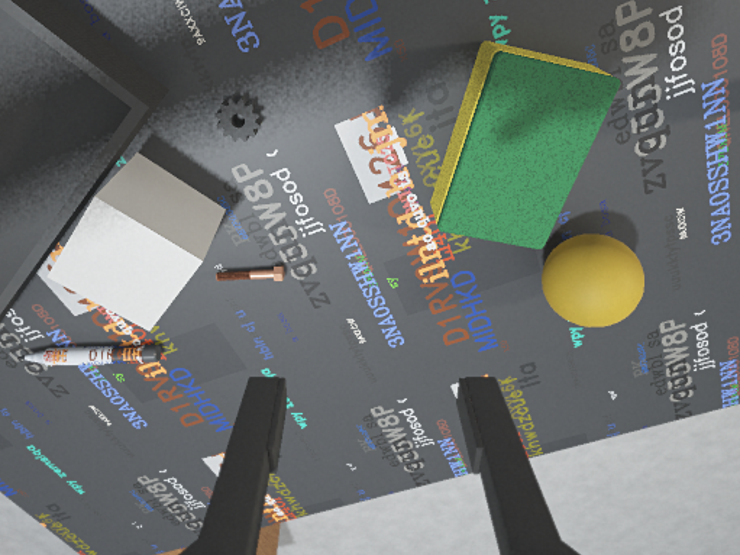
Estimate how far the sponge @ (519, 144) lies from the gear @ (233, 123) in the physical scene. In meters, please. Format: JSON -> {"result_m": 0.153}
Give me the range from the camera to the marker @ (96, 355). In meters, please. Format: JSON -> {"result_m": 0.363}
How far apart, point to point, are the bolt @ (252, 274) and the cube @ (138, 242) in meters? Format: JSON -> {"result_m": 0.089}
